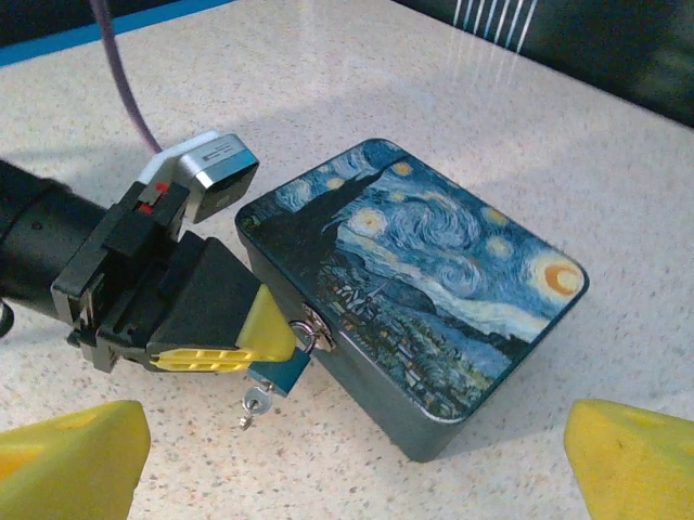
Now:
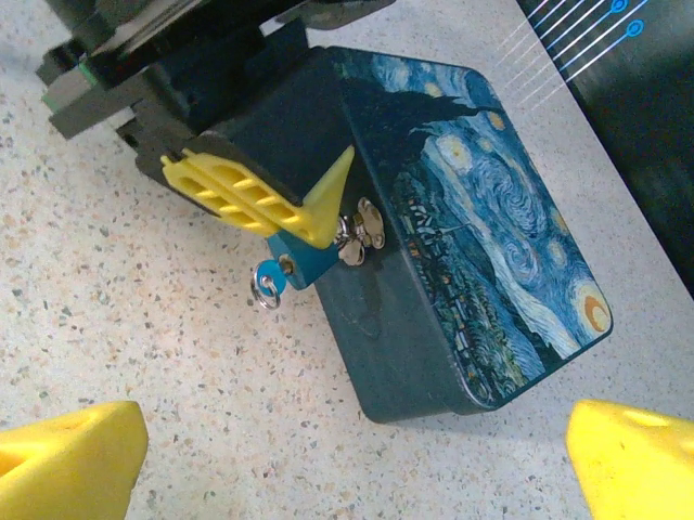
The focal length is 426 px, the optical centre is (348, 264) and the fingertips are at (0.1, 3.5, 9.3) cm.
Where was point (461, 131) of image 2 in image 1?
[369, 200]
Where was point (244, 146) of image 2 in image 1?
[174, 339]
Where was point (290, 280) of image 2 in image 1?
[276, 392]
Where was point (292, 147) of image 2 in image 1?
[212, 317]
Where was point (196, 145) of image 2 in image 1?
[152, 351]
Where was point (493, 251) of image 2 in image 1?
[427, 284]
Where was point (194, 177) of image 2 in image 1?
[175, 362]
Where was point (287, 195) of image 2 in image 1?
[224, 348]
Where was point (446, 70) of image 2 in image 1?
[342, 159]
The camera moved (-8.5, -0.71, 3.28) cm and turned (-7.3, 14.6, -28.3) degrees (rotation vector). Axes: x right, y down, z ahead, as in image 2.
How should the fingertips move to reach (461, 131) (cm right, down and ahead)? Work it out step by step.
In image 1: (369, 200)
Lens distortion: small
With the camera's turn undone = (369, 200) rotated by (7.3, -14.6, 28.3) degrees = (306, 136)
Disparity in x = 306 - 461 = -155 px
Pixels from centre = 306 - 348 = -42 px
Depth = (focal length * move right - pixels from centre * move ahead) / disparity = (426 * (-8.5) - (-42) * 3.28) / (-155) = (-3621 - (-137.76)) / (-155) = -3483.24 / (-155) = 22.5 cm
Right of the camera = (x - centre x) * depth / focal length = (461 - 348) * 22.5 / 426 = 6.0 cm
Down from the camera = (y - centre y) * depth / focal length = (131 - 264) * 22.5 / 426 = -7.0 cm
Offset = (right, down, depth) - fingertips = (6.0, -7.0, 22.5) - (0.1, 3.5, 9.3) = (5.9, -10.5, 13.2) cm
Between the fingers? no
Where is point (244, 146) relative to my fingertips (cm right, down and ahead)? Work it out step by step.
In image 1: (174, 339)
Lens distortion: small
With the camera's turn undone = (174, 339) rotated by (7.3, -14.6, 28.3) degrees = (30, 159)
Disparity in x = 30 - 244 = -214 px
Pixels from centre = 30 - 348 = -318 px
Depth = (focal length * move right - pixels from centre * move ahead) / disparity = (426 * (-8.5) - (-318) * 3.28) / (-214) = (-3621 - (-1043.04)) / (-214) = -2577.96 / (-214) = 12.0 cm
Right of the camera = (x - centre x) * depth / focal length = (244 - 348) * 12.0 / 426 = -2.9 cm
Down from the camera = (y - centre y) * depth / focal length = (146 - 264) * 12.0 / 426 = -3.3 cm
Offset = (right, down, depth) - fingertips = (-2.9, -3.3, 12.0) - (0.1, 3.5, 9.3) = (-3.0, -6.8, 2.7) cm
Between the fingers? no
